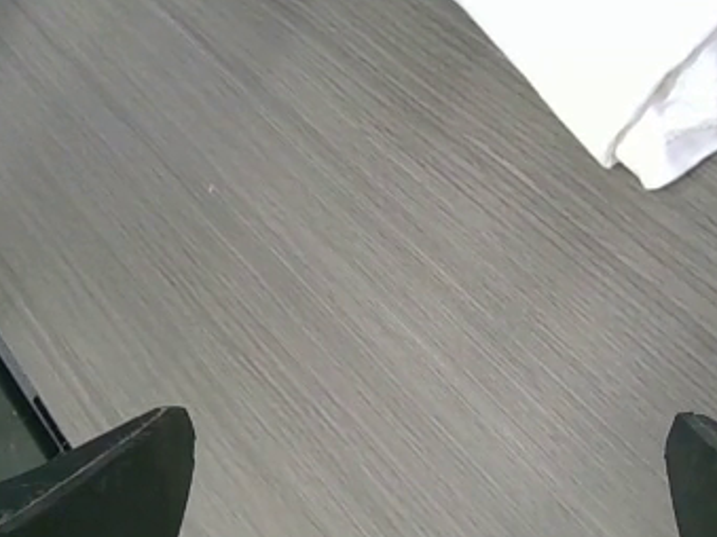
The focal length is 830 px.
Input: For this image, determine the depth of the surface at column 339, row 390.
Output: 38.4 cm
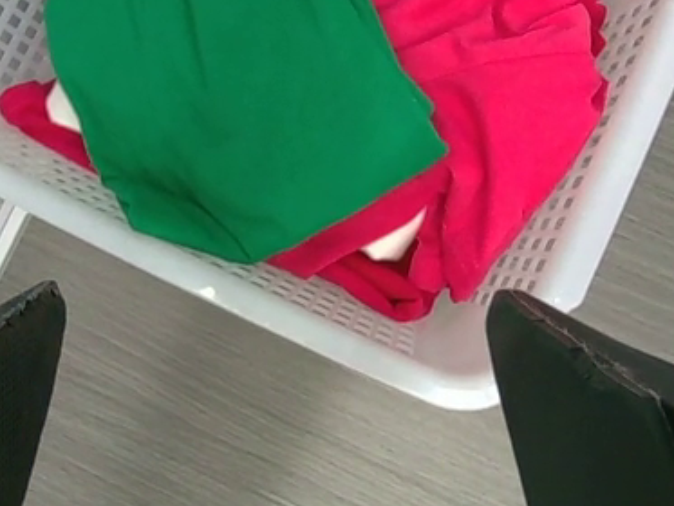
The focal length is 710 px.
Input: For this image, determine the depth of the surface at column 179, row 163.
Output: 34.5 cm
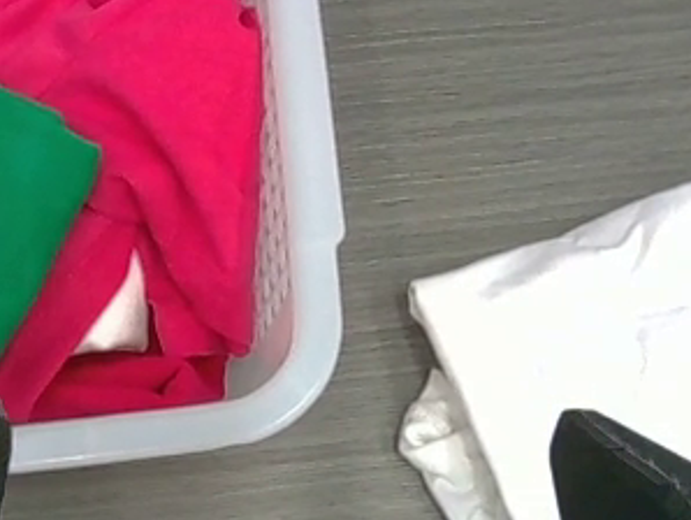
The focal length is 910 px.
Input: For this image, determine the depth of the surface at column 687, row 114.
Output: 43.1 cm
